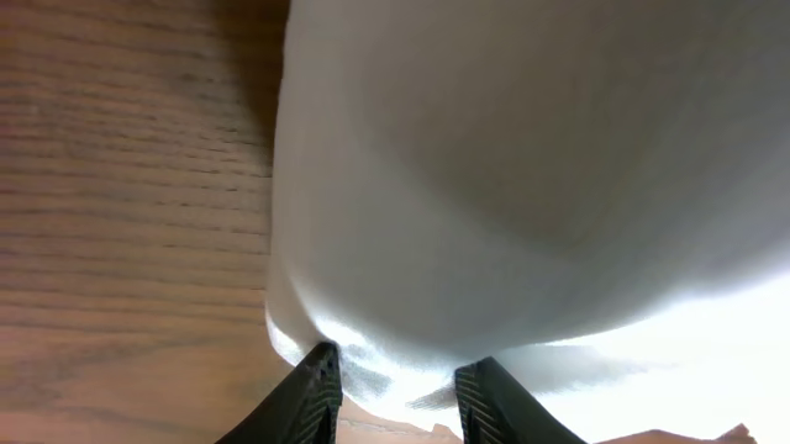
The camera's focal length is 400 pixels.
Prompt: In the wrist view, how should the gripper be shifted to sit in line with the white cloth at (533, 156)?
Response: right: 1.4 inches, up: 1.7 inches

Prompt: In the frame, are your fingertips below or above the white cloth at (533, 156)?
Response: below

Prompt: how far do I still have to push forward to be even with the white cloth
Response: 1.0 inches

